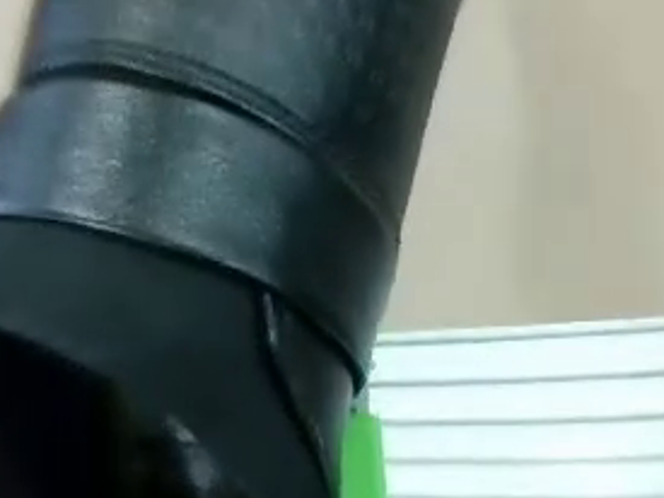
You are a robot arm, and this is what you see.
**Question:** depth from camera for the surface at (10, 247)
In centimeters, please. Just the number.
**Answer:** 10.0

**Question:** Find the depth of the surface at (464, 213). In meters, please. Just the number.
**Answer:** 0.416

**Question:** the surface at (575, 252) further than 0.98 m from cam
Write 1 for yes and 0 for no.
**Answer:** 0

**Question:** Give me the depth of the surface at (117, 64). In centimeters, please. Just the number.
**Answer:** 10.7

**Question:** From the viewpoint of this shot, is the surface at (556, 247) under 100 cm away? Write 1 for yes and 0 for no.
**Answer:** 1

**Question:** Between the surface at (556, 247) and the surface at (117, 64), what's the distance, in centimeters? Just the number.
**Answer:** 32.4

